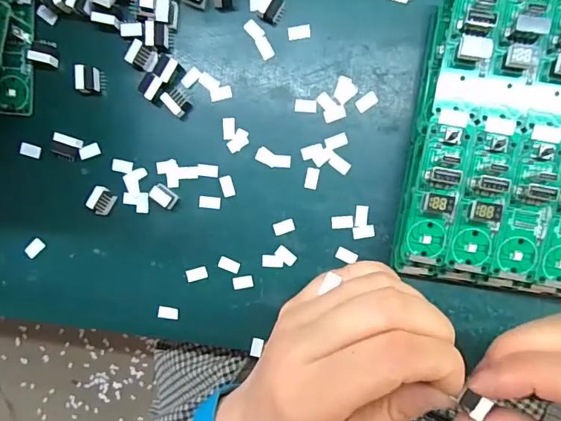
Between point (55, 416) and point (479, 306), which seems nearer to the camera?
point (479, 306)

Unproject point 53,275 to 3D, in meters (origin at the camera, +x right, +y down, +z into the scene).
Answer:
(-0.132, 0.039, 0.264)

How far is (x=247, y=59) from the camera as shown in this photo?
258 mm

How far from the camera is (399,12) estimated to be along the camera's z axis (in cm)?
25.2

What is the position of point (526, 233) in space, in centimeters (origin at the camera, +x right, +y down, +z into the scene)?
(11.8, 1.2, 21.9)

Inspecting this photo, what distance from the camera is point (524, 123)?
8.59 inches

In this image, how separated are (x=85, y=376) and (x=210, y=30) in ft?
3.18

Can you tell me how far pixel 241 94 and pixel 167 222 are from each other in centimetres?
8.2

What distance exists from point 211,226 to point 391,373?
0.469 feet

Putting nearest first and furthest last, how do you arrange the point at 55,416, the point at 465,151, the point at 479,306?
the point at 465,151, the point at 479,306, the point at 55,416

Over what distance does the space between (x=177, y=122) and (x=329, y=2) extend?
4.06 inches

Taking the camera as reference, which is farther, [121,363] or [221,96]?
[121,363]

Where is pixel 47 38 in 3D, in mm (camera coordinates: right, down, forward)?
(-130, -95, 266)

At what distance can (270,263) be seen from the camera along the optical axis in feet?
0.84

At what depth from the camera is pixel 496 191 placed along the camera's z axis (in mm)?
219

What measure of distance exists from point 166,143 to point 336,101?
9.7 cm

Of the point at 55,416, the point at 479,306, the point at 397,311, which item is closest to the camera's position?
the point at 397,311

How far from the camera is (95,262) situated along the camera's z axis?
26.3 cm

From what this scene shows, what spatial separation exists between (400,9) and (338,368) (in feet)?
0.63

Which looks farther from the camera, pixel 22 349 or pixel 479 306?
pixel 22 349

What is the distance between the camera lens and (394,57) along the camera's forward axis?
0.25m

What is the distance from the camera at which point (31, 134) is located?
0.27 m

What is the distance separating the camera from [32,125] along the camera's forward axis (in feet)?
0.87
